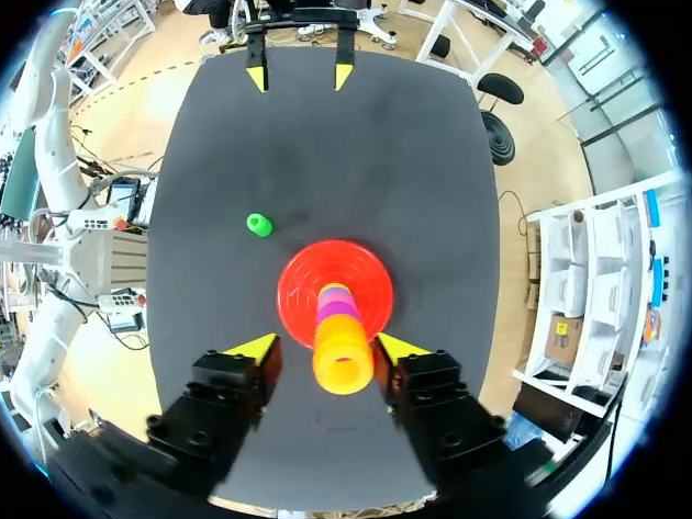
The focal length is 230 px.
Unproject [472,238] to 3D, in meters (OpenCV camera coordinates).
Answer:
(0.230, -0.036, 0.375)

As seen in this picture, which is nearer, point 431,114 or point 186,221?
point 186,221

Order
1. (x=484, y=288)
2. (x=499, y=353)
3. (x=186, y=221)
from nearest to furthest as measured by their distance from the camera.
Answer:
(x=186, y=221) < (x=484, y=288) < (x=499, y=353)

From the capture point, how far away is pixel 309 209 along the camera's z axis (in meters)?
0.350

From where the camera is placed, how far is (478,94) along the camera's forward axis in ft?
3.480

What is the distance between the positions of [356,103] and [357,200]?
19.7cm

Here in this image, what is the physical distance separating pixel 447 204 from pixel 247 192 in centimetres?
33.9

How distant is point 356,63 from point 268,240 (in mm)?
421

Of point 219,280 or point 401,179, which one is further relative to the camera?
point 401,179

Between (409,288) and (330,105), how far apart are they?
35.1 centimetres

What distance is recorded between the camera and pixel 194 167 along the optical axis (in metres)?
0.332

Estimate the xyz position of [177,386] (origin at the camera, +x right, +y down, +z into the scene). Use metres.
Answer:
(-0.324, 0.254, 0.313)

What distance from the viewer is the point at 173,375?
0.313 m

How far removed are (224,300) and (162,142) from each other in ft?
4.424

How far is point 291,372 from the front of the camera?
33.9cm

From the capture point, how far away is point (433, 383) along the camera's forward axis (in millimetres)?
73

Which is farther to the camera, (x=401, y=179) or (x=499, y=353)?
(x=499, y=353)

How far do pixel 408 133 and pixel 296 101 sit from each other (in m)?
0.216

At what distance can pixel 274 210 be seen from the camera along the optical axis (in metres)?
0.345

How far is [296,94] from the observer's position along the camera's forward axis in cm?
35.3

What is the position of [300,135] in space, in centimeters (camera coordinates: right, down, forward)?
(-7.6, -21.3, 35.2)

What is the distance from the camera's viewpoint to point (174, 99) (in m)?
0.939

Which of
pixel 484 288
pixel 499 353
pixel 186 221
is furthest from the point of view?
pixel 499 353
